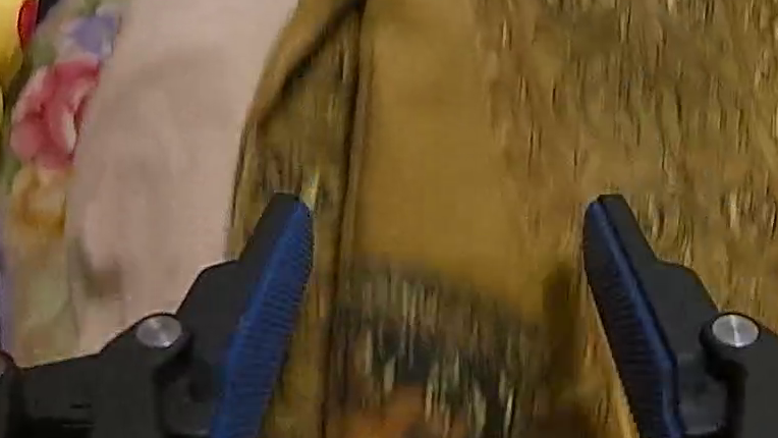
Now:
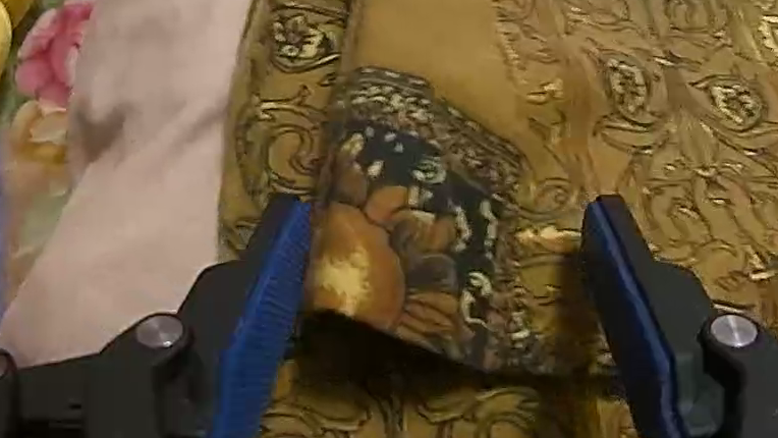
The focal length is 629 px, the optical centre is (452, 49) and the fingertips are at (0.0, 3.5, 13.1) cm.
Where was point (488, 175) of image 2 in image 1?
[503, 356]
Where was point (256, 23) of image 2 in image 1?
[246, 178]
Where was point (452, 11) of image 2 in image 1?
[457, 174]
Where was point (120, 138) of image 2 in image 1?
[119, 290]
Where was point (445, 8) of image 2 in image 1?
[449, 172]
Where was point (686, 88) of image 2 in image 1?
[701, 209]
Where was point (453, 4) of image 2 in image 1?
[458, 165]
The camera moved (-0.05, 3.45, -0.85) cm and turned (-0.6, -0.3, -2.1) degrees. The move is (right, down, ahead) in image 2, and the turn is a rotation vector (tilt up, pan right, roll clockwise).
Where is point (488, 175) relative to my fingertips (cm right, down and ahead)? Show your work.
In image 1: (503, 356)
Lens distortion: too large to triangulate
Estimated depth ~ 11.8 cm
Right of the camera = (x - centre x) * depth / focal length = (488 - 452) * 11.8 / 629 = 0.7 cm
Down from the camera = (y - centre y) * depth / focal length = (175 - 49) * 11.8 / 629 = 2.4 cm
From the fingertips = (right, down, depth) - fingertips = (0.7, 2.4, 11.8) - (0.0, 3.5, 13.1) = (0.7, -1.1, -1.3) cm
Is that point where the fingertips would close? maybe
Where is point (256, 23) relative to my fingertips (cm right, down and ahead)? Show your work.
In image 1: (246, 178)
Lens distortion: small
With the camera's turn undone = (246, 178) rotated by (0.6, 0.3, 2.1) degrees = (246, 163)
Shift in y = 163 - 23 = 140 px
Pixels from centre = 163 - 49 = 114 px
Depth = (focal length * move down - pixels from centre * move ahead) / shift = (629 * 3.45 - 114 * (-0.85)) / 140 = (2170.05 - (-96.9)) / 140 = 2266.95 / 140 = 16.2 cm
Right of the camera ~ -5.2 cm
Down from the camera ~ -0.7 cm
From the fingertips = (right, down, depth) - fingertips = (-5.2, -0.7, 16.2) - (0.0, 3.5, 13.1) = (-5.2, -4.2, 3.1) cm
Is that point where the fingertips would close? no
